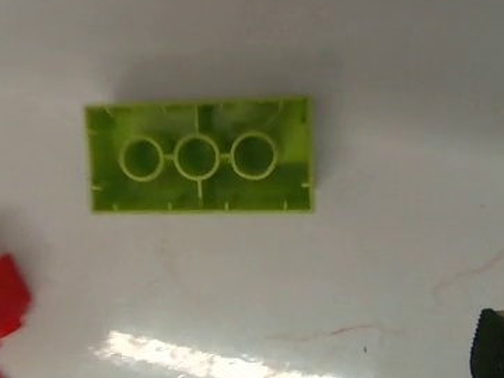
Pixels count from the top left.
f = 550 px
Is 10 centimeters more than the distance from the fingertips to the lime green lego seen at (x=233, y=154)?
yes
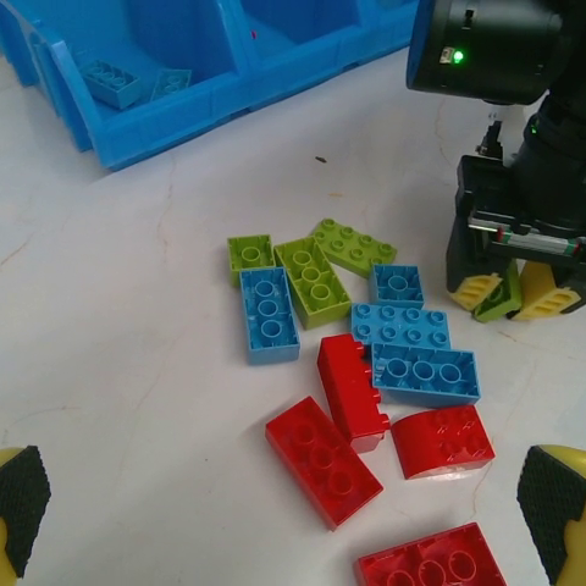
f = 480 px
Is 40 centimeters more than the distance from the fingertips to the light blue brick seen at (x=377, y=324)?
yes
